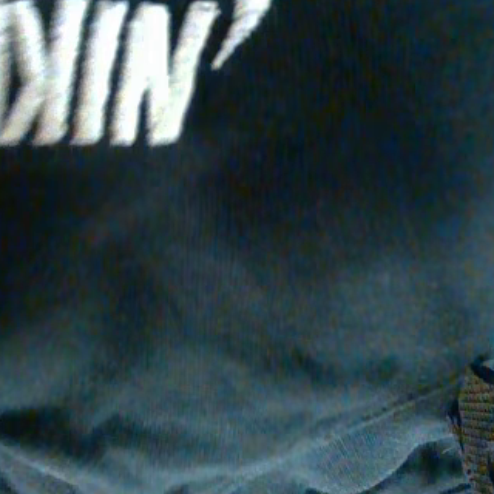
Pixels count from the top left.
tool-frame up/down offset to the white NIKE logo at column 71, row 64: Up: 5.9 cm
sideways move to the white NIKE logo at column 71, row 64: Left: 2.4 cm
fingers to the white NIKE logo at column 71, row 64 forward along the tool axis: 1.6 cm
